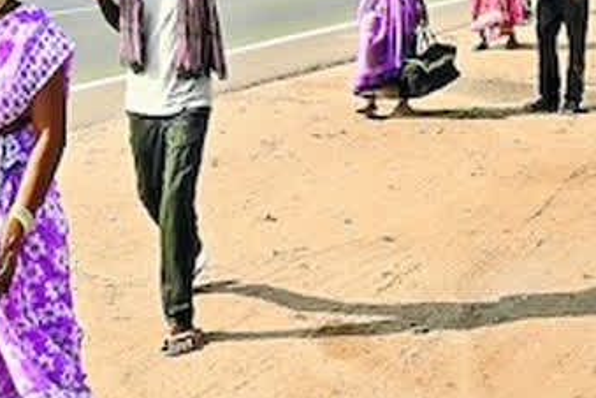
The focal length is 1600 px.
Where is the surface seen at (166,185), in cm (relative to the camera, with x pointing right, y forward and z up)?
(-45, 549, 5)

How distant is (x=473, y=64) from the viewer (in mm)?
13131

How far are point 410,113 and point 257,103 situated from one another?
1.23 m

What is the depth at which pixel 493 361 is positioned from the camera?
5.41m

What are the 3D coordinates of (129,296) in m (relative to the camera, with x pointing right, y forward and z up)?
(-0.67, 6.30, -0.39)

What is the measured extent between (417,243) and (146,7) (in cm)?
202

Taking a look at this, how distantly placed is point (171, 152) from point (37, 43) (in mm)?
1879

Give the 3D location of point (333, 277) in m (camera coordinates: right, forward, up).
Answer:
(0.14, 6.51, -0.32)

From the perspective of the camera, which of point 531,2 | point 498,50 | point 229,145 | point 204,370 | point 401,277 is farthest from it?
point 531,2

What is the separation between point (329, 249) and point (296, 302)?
2.89 ft

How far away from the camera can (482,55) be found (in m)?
13.7

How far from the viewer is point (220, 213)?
7.70 m

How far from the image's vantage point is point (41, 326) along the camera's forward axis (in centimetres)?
370

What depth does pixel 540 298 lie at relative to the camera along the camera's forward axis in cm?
617

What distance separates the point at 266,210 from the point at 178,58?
2.38 metres

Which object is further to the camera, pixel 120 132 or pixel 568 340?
pixel 120 132

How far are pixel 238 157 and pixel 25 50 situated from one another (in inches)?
217

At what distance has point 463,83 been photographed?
1193cm

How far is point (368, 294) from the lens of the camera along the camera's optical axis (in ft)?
20.4

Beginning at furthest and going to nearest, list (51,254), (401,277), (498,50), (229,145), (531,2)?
(531,2) > (498,50) > (229,145) > (401,277) > (51,254)

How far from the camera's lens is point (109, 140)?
9.77 metres

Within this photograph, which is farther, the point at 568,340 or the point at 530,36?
the point at 530,36

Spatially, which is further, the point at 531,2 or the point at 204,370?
the point at 531,2
